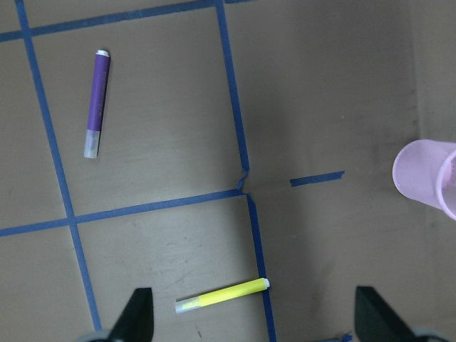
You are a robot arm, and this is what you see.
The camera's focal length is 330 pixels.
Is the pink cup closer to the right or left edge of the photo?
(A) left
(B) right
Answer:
(B) right
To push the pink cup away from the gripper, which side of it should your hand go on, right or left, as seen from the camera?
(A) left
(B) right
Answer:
(A) left
